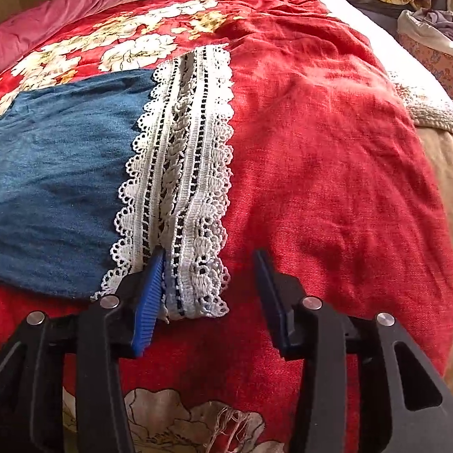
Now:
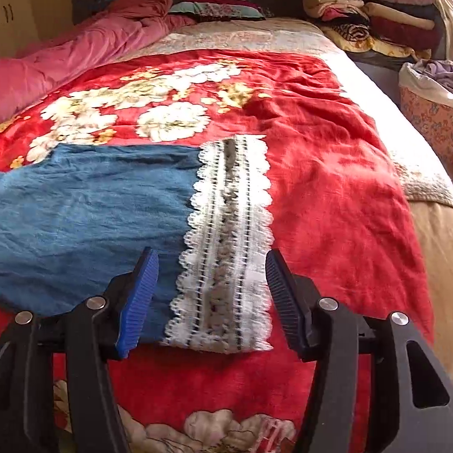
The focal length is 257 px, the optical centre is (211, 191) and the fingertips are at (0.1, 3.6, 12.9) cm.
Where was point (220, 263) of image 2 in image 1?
[165, 196]
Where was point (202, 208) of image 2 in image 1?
[149, 129]
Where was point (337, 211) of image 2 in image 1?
[324, 127]
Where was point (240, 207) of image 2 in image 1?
[193, 122]
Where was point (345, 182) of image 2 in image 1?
[334, 95]
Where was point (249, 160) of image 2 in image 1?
[208, 70]
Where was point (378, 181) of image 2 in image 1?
[375, 96]
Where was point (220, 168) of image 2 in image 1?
[175, 84]
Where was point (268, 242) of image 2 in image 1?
[227, 161]
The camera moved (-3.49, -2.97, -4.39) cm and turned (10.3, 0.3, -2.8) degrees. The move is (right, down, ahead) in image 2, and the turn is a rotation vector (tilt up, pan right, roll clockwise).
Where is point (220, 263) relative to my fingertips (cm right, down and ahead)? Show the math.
In image 1: (165, 196)
Lens distortion: small
Corrected for the turn = (165, 196) rotated by (-10.3, -0.3, 2.8) degrees = (161, 241)
Disparity in x = 161 − 220 = -59 px
Pixels from centre = 161 − 211 = -50 px
Depth = (focal length × move right − pixels from centre × move ahead) ÷ disparity = (257 × (-3.49) − (-50) × (-4.39)) ÷ (-59) = (-896.93 − 219.5) ÷ (-59) = -1116.43 ÷ (-59) = 18.9 cm
Right of the camera ≈ 0.7 cm
Down from the camera ≈ 5.5 cm
Offset = (right, down, depth) − fingertips = (0.7, 5.5, 18.9) − (0.1, 3.6, 12.9) = (0.6, 1.9, 6.0) cm
Between the fingers? no
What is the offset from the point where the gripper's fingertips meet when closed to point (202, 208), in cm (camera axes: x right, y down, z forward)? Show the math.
In image 1: (149, 129)
Lens distortion: small
Corrected for the turn = (149, 129) rotated by (-10.3, -0.3, 2.8) degrees = (151, 173)
Disparity in x = 151 − 202 = -51 px
Pixels from centre = 151 − 211 = -60 px
Depth = (focal length × move right − pixels from centre × move ahead) ÷ disparity = (257 × (-3.49) − (-60) × (-4.39)) ÷ (-51) = (-896.93 − 263.4) ÷ (-51) = -1160.33 ÷ (-51) = 22.8 cm
Right of the camera = (x − centre x) × depth ÷ focal length = (202 − 211) × 22.8 ÷ 257 = -0.8 cm
Down from the camera = (y − centre y) × depth ÷ focal length = (208 − 191) × 22.8 ÷ 257 = 1.5 cm
Offset = (right, down, depth) − fingertips = (-0.8, 1.5, 22.8) − (0.1, 3.6, 12.9) = (-0.9, -2.1, 9.9) cm
Between the fingers? no
